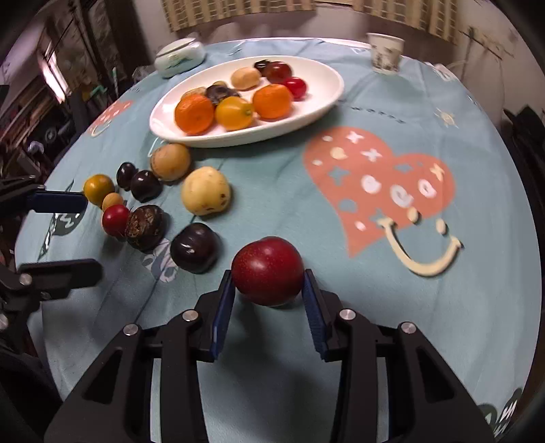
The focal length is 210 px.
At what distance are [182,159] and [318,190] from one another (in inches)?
4.92

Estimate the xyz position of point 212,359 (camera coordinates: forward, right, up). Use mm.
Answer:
(61, -20, -48)

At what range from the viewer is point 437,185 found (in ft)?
0.482

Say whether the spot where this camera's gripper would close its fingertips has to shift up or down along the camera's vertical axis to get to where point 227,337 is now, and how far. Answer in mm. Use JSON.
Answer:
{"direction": "down", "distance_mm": 38}

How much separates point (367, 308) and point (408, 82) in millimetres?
385

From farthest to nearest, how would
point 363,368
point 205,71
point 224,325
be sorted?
point 205,71, point 224,325, point 363,368

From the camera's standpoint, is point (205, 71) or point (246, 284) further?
point (205, 71)

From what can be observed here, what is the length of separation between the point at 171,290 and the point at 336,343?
0.124 metres

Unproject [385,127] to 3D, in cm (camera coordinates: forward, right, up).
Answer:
(19.1, 13.0, 10.7)

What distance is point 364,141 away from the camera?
0.184 metres

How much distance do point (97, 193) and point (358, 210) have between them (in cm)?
26.5

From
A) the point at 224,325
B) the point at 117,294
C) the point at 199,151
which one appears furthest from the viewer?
the point at 199,151

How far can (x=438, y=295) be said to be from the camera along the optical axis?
0.107 meters

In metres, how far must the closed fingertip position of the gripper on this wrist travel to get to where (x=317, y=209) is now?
0.064

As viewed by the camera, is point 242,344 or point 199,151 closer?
point 242,344

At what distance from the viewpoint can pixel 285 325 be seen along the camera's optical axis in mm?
119

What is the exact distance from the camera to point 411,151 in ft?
0.555

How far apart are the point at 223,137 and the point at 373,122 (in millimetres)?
166

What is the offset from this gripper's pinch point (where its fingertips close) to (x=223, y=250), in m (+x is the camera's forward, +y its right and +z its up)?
(0.021, -0.035, 0.016)

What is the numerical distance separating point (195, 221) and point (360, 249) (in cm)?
13.1

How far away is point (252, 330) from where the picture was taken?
0.120 meters

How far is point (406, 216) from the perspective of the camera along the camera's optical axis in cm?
14.1

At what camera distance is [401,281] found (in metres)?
0.119

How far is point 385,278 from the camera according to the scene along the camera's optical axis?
12.3cm

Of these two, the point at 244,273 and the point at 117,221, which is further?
the point at 117,221

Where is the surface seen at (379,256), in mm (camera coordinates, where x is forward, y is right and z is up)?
(131, 77, -23)

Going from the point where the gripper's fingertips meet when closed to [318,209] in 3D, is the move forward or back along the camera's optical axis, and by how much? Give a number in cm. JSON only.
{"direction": "forward", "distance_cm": 2.6}
